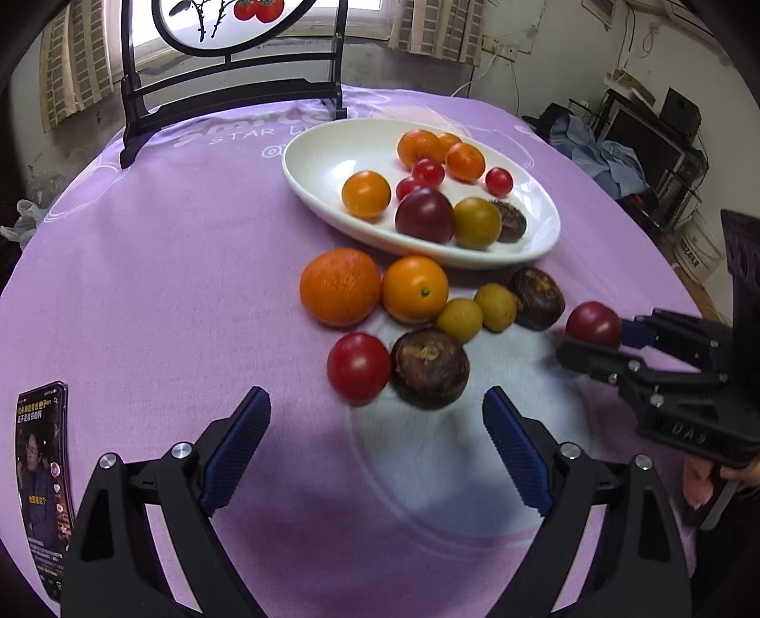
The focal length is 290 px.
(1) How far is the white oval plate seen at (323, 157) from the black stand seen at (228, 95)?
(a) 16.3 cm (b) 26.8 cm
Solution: (b)
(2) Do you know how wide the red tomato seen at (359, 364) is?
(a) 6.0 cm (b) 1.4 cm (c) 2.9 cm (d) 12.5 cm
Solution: (c)
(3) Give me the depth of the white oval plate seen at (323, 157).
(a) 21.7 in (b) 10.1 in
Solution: (b)
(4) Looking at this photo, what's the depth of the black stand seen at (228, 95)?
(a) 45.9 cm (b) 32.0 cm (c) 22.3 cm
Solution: (b)
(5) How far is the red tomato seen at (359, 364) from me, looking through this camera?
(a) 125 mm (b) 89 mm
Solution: (a)
